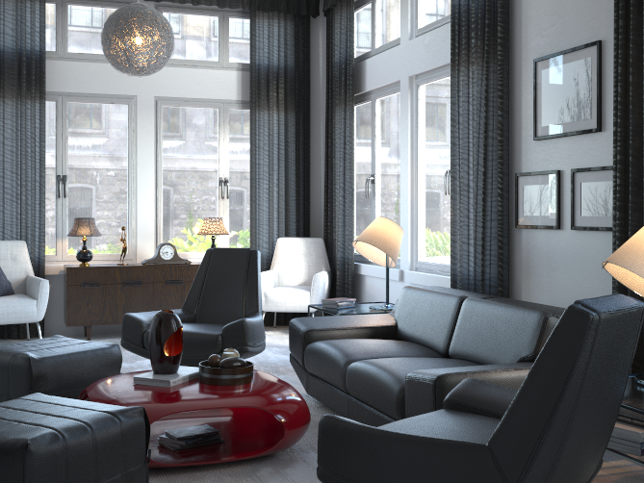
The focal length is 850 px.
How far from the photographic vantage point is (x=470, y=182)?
5421 millimetres

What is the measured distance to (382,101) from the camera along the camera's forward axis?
7.05m

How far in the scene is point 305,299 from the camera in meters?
7.21

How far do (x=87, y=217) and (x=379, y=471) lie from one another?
5.11 m

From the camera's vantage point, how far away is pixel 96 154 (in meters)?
7.45

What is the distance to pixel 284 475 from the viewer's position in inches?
134

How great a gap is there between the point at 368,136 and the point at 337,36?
993 mm

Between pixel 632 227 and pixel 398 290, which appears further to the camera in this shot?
pixel 398 290

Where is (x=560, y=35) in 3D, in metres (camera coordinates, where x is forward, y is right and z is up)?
(4.63, 1.31, 1.13)

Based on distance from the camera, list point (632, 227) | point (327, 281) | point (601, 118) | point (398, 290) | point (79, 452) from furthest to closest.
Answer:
point (327, 281)
point (398, 290)
point (601, 118)
point (632, 227)
point (79, 452)

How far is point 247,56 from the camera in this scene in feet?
25.8

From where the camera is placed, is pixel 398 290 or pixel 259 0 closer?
pixel 398 290

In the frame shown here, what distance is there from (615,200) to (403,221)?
102 inches

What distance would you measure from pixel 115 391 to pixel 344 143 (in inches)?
165

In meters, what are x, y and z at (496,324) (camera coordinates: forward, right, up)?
(3.98, 0.81, -0.39)

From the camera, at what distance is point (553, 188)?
4690mm

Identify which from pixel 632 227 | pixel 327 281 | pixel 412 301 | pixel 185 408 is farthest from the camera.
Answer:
pixel 327 281

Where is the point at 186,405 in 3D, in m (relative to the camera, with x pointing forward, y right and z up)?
(3.45, -0.54, -0.66)

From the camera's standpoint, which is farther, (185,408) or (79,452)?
(185,408)

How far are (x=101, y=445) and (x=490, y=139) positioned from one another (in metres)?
3.20

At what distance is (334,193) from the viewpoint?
7.70 m

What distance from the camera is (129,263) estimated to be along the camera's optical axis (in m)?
7.49

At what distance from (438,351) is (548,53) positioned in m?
1.79
